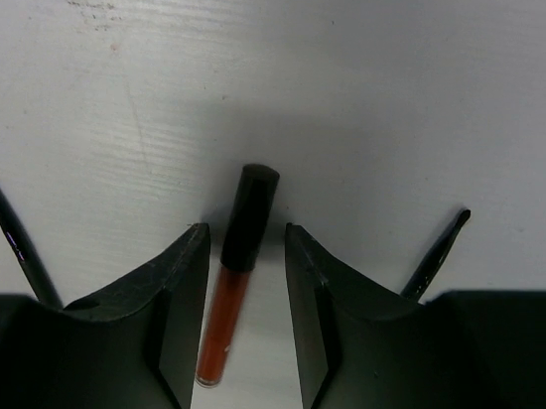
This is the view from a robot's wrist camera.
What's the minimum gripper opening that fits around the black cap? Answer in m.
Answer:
0.013 m.
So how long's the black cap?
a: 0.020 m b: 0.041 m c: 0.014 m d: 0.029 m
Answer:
b: 0.041 m
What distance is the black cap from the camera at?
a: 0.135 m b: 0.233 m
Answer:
a: 0.135 m
